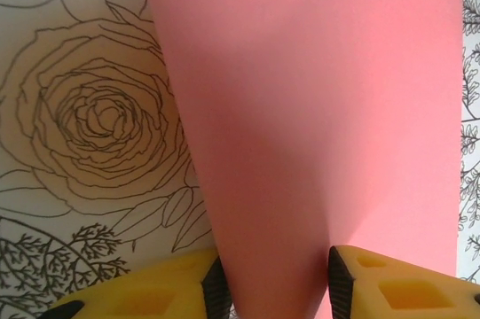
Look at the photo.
How far should the hand move laterally to line up with the pink paper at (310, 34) (millimetres)? Roughly is fine. 8 mm to the right.
How far forward of the tool tip is the pink paper, along the tool axis (millimetres)? Roughly is fine. 16 mm in the pointing direction.
wrist view, how much up or down to line the jaws with the pink paper (millimetres)? Roughly is fine. About 57 mm up.
